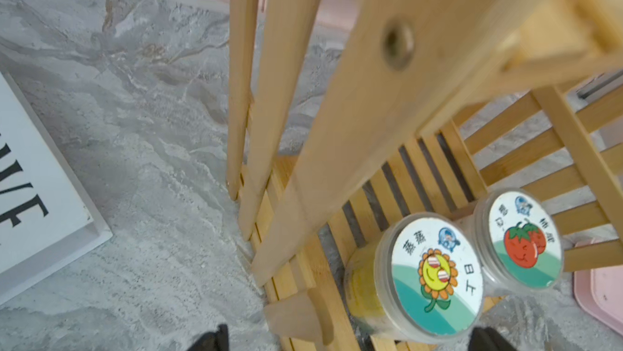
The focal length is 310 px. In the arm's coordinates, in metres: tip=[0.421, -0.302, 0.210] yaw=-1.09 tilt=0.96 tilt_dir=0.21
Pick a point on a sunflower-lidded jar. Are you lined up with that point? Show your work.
Sunflower-lidded jar: at (413, 279)
Where the gripper would land if lowered vertically: (274, 328)
Offset right in the image ≈ 0.080 m
Offset up in the image ≈ 0.028 m
Image right, in the arm's axes = (cos(yaw), sin(yaw)) = (cos(-1.09), sin(-1.09)) = (0.462, -0.887)
Image up, in the arm's axes = (-sin(yaw), cos(yaw)) = (0.887, 0.462)
Move = offset right × image right + offset up × image up = 0.080 × (0.462, -0.887) + 0.028 × (0.887, 0.462) = (0.062, -0.058) m
Goal = tip + move = (0.421, -0.302) + (0.062, -0.058) = (0.483, -0.360) m
Length of the move = √(0.062² + (-0.058)²) = 0.085 m
Lined up (within 0.02 m)? 0.085 ≥ 0.02, so no
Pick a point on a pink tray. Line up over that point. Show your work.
Pink tray: at (622, 294)
Where the gripper would land if lowered vertically: (274, 328)
Offset right in the image ≈ 0.416 m
Offset up in the image ≈ 0.029 m
Image right, in the arm's axes = (cos(yaw), sin(yaw)) = (cos(-1.09), sin(-1.09)) = (0.462, -0.887)
Image up, in the arm's axes = (-sin(yaw), cos(yaw)) = (0.887, 0.462)
Move = offset right × image right + offset up × image up = 0.416 × (0.462, -0.887) + 0.029 × (0.887, 0.462) = (0.218, -0.356) m
Goal = tip + move = (0.421, -0.302) + (0.218, -0.356) = (0.639, -0.658) m
Length of the move = √(0.218² + (-0.356)²) = 0.417 m
Lined up before the move (within 0.02 m)? 0.417 ≥ 0.02, so no
